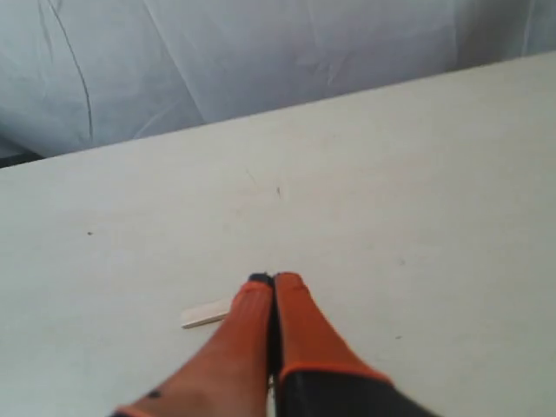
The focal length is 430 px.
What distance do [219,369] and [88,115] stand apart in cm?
88.7

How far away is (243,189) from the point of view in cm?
57.5

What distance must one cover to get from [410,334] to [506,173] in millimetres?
226

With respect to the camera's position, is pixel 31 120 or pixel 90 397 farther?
pixel 31 120

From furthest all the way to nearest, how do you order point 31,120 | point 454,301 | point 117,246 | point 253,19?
point 31,120
point 253,19
point 117,246
point 454,301

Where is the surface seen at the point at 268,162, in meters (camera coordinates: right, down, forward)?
(-0.013, -0.040, 0.600)

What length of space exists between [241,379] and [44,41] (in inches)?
32.75

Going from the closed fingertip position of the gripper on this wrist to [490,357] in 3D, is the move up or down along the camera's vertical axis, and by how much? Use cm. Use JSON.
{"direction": "down", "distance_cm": 10.6}

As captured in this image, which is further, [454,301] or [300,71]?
[300,71]

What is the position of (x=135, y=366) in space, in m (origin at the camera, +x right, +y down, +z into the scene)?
(-0.144, 0.177, 0.438)

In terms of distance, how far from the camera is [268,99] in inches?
32.13

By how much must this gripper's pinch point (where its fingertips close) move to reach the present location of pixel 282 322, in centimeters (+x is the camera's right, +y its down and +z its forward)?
(0.2, -0.4, -2.8)

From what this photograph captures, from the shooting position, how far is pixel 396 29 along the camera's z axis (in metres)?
0.712

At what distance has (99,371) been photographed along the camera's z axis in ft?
1.457

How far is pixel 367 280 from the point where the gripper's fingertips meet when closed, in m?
0.335

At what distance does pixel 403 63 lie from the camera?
758 millimetres

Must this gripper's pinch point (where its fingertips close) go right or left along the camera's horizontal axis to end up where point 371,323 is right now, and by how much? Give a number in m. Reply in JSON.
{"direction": "right", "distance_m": 0.089}

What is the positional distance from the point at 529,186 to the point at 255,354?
48.0cm

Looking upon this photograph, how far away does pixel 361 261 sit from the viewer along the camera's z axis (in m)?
0.454

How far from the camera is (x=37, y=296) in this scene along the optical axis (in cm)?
53.6

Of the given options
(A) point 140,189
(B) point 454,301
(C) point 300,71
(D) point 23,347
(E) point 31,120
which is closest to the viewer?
(B) point 454,301

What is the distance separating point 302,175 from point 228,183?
10.4cm

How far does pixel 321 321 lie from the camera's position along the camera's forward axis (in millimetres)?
89

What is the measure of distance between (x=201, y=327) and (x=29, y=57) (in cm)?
61.2

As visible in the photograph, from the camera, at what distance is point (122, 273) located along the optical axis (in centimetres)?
52.7

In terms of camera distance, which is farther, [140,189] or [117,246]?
[140,189]

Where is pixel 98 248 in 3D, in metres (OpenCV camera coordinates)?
(-0.235, 0.075, 0.567)
